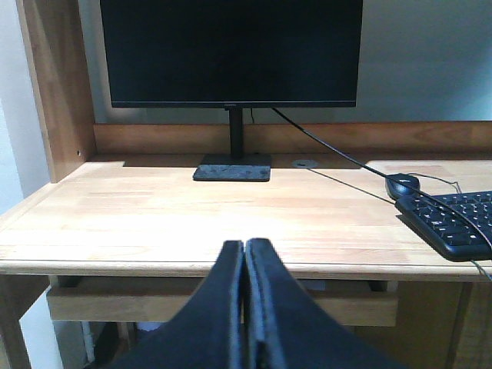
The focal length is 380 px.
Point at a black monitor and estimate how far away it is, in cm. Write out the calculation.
Location: (231, 50)
Opposite edges: (110, 90), (356, 90)
Size in the image = 356 - 110 = 246 px
Actual size ≈ 53.9 cm
Depth = focal length * actual size / size in the image = 380 * 53.9 / 246 = 83.3 cm
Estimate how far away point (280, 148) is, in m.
1.033
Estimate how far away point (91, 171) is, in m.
0.914
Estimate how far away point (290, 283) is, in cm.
8.7
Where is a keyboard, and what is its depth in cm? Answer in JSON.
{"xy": [453, 223], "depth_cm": 59.2}
